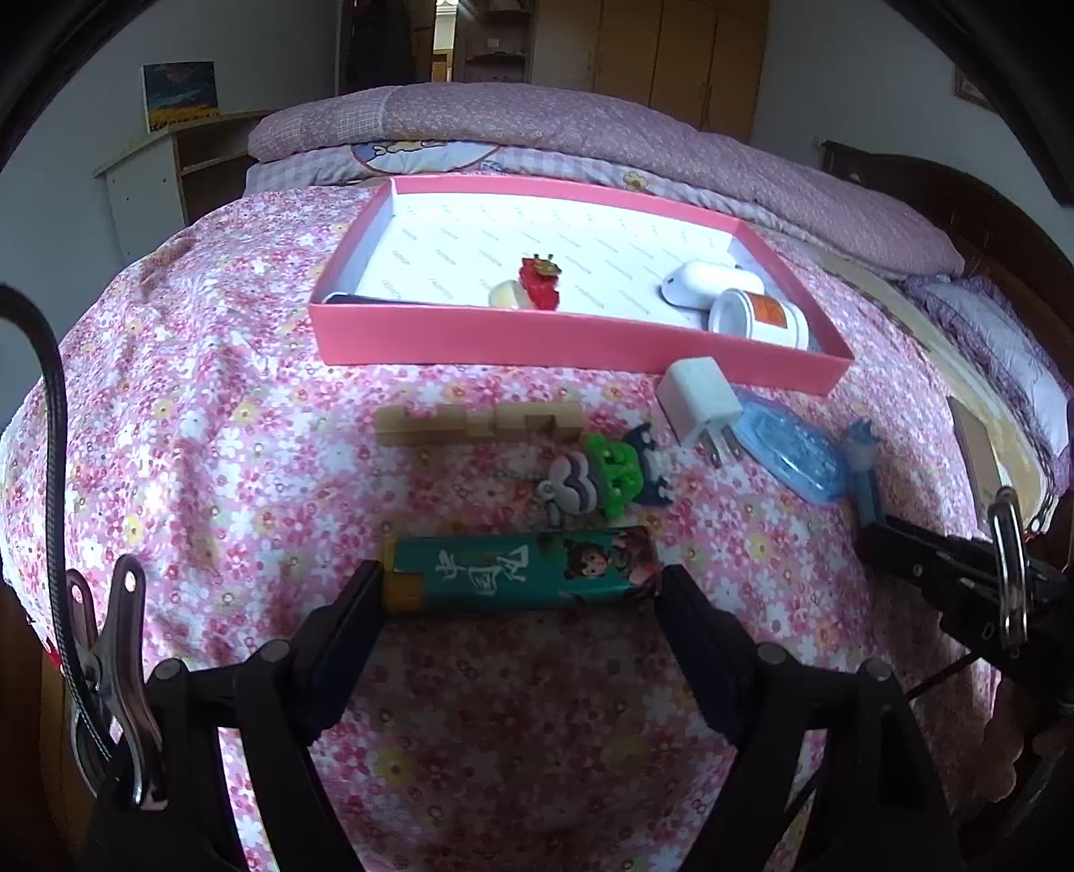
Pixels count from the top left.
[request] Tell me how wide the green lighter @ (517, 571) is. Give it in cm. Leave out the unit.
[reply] 2.0
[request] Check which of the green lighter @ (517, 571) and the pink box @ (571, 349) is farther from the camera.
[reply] pink box
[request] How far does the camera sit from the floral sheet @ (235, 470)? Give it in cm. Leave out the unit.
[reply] 13.3
